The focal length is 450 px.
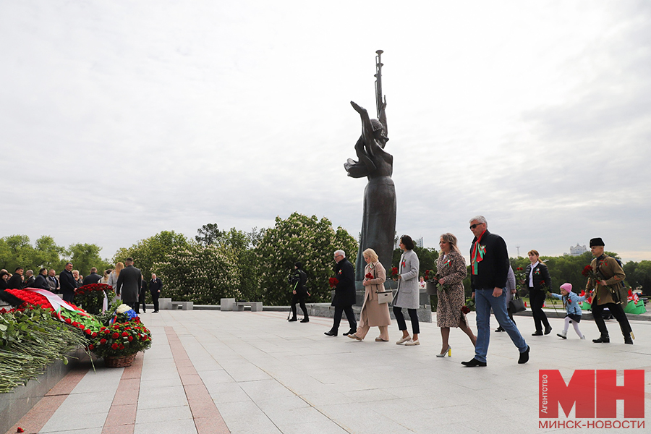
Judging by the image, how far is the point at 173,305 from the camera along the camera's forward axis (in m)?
25.1

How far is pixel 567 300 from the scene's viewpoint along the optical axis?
8281 millimetres

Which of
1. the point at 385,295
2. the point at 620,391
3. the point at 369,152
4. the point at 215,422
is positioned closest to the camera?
the point at 215,422

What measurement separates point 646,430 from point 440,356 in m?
3.18

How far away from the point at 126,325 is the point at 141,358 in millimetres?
858

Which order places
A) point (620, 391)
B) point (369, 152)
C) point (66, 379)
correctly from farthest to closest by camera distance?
point (369, 152)
point (66, 379)
point (620, 391)

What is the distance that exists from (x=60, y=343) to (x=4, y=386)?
5.60ft

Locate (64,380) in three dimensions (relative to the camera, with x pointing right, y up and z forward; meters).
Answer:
(-2.84, -1.78, 4.90)

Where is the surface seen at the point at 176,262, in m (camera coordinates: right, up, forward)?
(-9.82, -3.03, 29.72)

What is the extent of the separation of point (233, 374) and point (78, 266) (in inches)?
3293

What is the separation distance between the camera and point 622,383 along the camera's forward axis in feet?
14.9

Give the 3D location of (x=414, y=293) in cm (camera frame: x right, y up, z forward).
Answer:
(146, -125, 737)

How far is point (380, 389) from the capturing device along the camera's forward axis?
4410 mm

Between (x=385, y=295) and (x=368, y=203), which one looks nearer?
(x=385, y=295)

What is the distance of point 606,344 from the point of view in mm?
7234

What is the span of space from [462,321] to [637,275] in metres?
65.0

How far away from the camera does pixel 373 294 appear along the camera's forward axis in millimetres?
8016

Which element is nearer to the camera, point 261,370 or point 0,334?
point 0,334

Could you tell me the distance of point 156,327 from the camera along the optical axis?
11.8 metres

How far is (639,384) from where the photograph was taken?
446cm

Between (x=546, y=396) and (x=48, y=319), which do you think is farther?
(x=48, y=319)

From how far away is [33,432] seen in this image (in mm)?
3213

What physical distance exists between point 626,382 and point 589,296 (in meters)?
3.64
